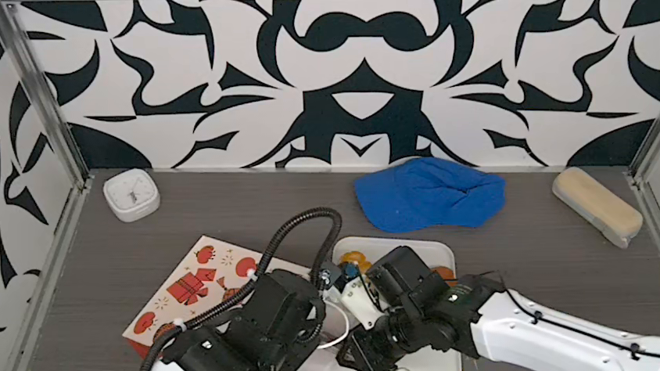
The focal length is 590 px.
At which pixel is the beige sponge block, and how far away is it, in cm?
(620, 224), 111.4 cm
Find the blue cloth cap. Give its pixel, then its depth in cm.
(430, 195), 114.0 cm
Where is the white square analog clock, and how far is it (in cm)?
(133, 196), 114.3 cm
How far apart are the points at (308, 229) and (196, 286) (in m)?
0.388
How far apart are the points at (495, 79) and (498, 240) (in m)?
0.306
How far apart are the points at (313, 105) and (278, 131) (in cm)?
9.0
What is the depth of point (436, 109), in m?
1.168
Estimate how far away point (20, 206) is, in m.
1.073
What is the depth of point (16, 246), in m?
1.008
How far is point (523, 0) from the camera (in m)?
1.002
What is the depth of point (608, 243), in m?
1.108
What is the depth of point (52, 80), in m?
1.113
